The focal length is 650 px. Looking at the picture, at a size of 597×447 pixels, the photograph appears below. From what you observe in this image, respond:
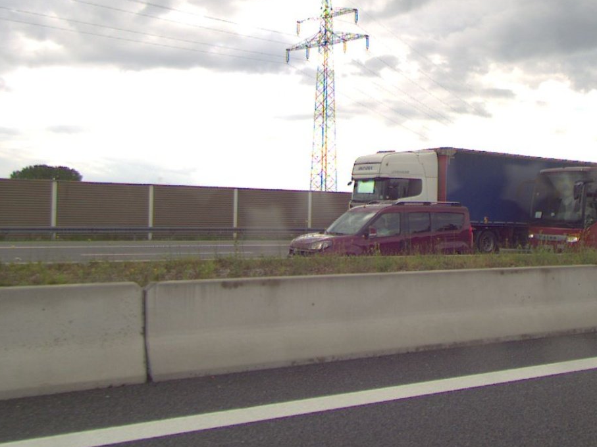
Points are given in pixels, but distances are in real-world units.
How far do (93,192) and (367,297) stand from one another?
31034mm

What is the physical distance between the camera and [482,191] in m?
25.1

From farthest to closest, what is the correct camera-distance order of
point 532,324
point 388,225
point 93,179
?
point 93,179 → point 388,225 → point 532,324

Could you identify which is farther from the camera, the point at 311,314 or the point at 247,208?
the point at 247,208

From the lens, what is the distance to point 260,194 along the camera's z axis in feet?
130

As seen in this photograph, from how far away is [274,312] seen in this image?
6.24 metres

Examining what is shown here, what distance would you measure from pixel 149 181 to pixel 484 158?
19521 millimetres

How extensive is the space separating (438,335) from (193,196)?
31914mm

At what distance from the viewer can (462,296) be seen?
7300 mm

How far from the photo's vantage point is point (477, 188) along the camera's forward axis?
983 inches

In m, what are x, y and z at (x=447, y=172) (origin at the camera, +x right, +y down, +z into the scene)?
(5.74, -1.88, 24.54)

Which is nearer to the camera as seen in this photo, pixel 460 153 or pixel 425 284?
pixel 425 284

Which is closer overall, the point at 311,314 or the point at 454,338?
the point at 311,314

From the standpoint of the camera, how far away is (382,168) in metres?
23.7

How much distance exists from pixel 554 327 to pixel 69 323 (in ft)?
18.1

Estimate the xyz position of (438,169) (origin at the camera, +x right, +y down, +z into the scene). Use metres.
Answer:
(5.29, -1.94, 24.15)

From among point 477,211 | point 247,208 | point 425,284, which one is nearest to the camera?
point 425,284

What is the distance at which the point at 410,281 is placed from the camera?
7013 mm

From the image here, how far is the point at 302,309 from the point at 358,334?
66 cm

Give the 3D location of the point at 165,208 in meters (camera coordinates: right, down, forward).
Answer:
(-7.45, -0.84, 37.20)

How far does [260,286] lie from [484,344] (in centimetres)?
265

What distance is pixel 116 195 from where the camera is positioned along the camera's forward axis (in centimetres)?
3595

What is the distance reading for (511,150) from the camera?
25748 millimetres
